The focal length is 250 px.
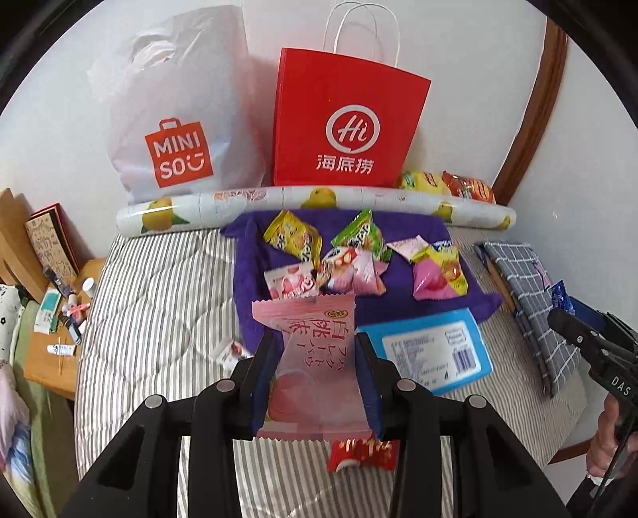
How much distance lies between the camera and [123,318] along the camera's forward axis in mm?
247

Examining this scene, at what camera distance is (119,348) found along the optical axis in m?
0.221

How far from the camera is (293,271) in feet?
0.985

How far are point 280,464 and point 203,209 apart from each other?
33.4 centimetres

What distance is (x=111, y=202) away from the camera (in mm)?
402

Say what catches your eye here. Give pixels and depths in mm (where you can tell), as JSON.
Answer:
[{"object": "red paper bag", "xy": [347, 124], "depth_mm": 310}, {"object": "rolled lemon-print mat", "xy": [319, 199], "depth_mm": 353}, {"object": "pink peach snack packet", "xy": [309, 359], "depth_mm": 102}, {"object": "white plastic bag", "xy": [180, 120], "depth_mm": 229}, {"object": "red snack packet", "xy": [361, 454], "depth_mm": 181}, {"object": "cluttered wooden bedside table", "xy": [45, 366]}]

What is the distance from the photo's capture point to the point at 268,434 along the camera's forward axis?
0.091m

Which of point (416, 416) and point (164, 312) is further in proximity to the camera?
point (164, 312)

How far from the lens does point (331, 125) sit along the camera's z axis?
31.0cm

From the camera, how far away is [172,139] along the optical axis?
25.0 centimetres

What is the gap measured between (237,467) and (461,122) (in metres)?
0.750

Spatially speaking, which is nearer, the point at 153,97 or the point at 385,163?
the point at 153,97

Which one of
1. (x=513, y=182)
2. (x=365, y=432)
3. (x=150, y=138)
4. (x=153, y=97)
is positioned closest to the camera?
(x=365, y=432)

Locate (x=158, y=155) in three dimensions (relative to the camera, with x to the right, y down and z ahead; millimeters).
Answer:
(-219, -170, 262)

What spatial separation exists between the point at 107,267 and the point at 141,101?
0.253 m

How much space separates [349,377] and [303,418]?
0.028 meters

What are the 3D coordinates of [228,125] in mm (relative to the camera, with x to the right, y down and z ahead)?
(-113, -198, 261)

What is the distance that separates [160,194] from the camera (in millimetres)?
303
